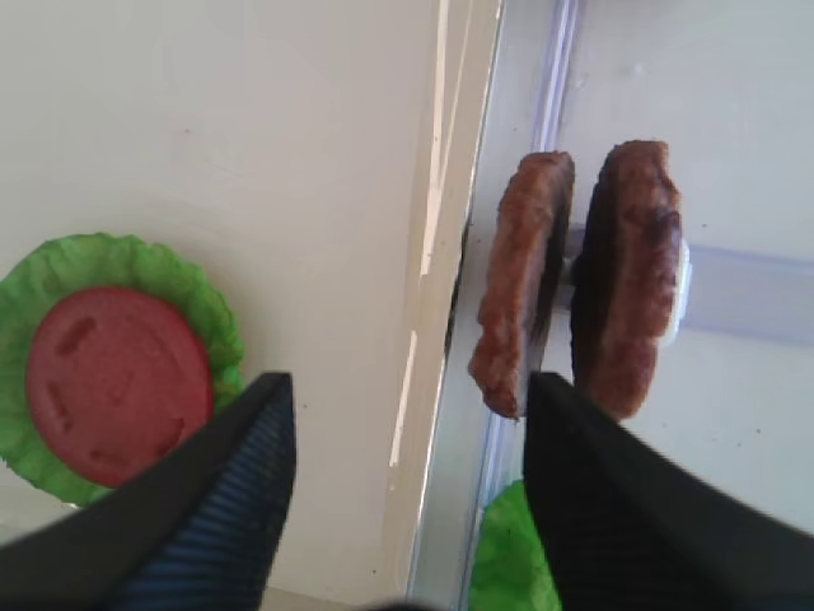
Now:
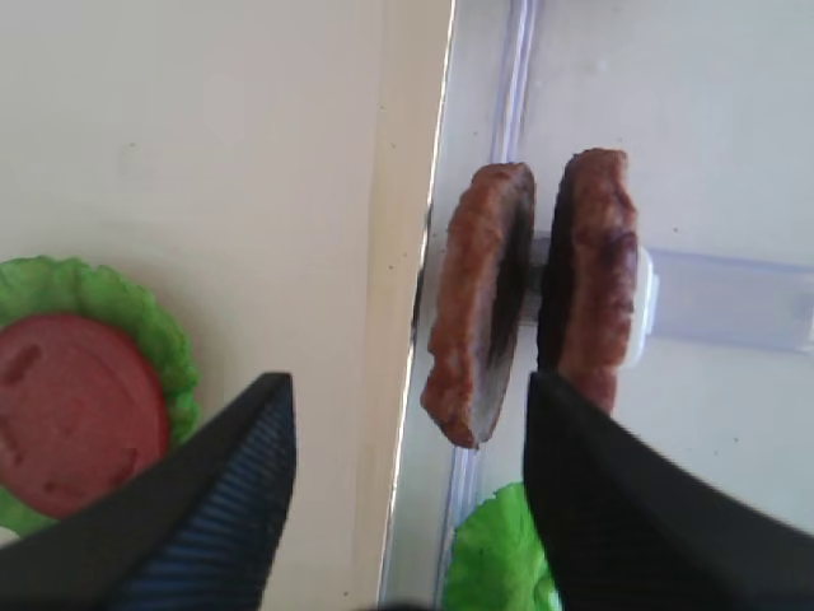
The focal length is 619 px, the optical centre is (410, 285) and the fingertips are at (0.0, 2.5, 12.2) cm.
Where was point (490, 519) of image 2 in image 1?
[518, 500]
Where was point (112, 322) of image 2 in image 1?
[165, 297]
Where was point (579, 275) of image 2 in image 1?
[624, 252]
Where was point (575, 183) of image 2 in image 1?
[618, 170]
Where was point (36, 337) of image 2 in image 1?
[91, 310]
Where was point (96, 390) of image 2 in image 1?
[146, 361]
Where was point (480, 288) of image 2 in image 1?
[530, 262]
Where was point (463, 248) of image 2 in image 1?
[514, 225]
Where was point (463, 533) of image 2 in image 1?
[492, 513]
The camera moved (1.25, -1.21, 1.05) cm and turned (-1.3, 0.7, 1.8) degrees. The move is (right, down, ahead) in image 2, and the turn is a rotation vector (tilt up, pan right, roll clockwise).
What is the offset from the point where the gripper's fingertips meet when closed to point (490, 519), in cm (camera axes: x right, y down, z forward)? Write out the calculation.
Match in image 1: (518, 500)
Lens distortion: small
Without the rotation = (518, 500) rotated by (1.3, -0.7, -1.8) degrees = (516, 481)
Shift in y = 481 − 519 = -38 px
Pixels from centre = 481 − 285 = 196 px
Depth = (focal length × move down − pixels from centre × move ahead) / shift = (619 × (-1.21) − 196 × 1.05) / (-38) = (-748.99 − 205.8) / (-38) = -954.79 / (-38) = 25.1 cm
Right of the camera = (x − centre x) × depth / focal length = (490 − 410) × 25.1 / 619 = 3.2 cm
Down from the camera = (y − centre y) × depth / focal length = (519 − 285) × 25.1 / 619 = 9.5 cm
From the fingertips = (right, down, depth) − fingertips = (3.2, 9.5, 25.1) − (0.0, 2.5, 12.2) = (3.2, 7.0, 12.9) cm
Is that point where the fingertips would close? no
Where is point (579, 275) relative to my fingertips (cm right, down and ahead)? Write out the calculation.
Match in image 1: (624, 252)
Lens distortion: small
Without the rotation = (624, 252) rotated by (1.3, -0.7, -1.8) degrees = (615, 231)
Shift in y = 231 − 275 = -44 px
Pixels from centre = 231 − 285 = -54 px
Depth = (focal length × move down − pixels from centre × move ahead) / shift = (619 × (-1.21) − (-54) × 1.05) / (-44) = (-748.99 − (-56.7)) / (-44) = -692.29 / (-44) = 15.7 cm
Right of the camera = (x − centre x) × depth / focal length = (579 − 410) × 15.7 / 619 = 4.3 cm
Down from the camera = (y − centre y) × depth / focal length = (275 − 285) × 15.7 / 619 = -0.3 cm
From the fingertips = (right, down, depth) − fingertips = (4.3, -0.3, 15.7) − (0.0, 2.5, 12.2) = (4.3, -2.8, 3.5) cm
Is that point where the fingertips would close? no
